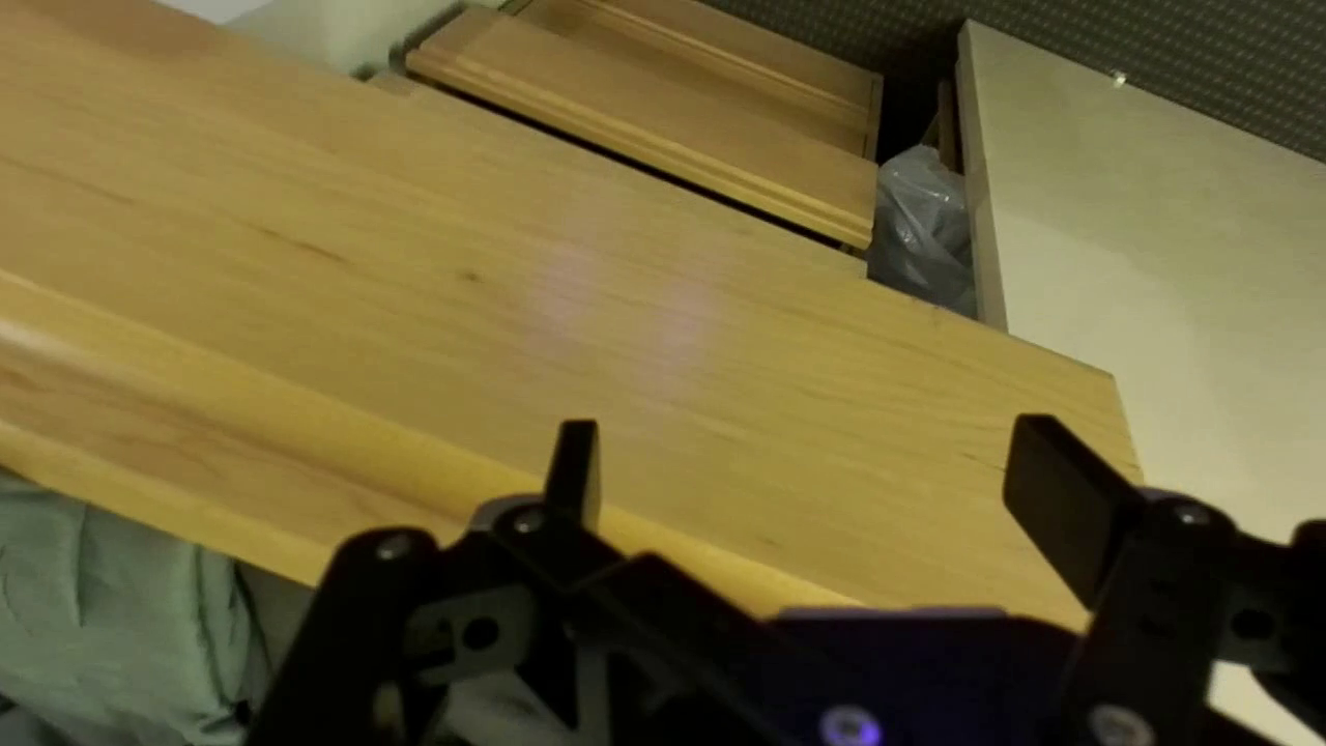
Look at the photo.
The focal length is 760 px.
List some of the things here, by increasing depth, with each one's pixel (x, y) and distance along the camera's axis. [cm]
1. green fabric: [115, 630]; 24.4 cm
2. wooden drawer: [767, 122]; 105.6 cm
3. clear plastic bag: [920, 247]; 107.7 cm

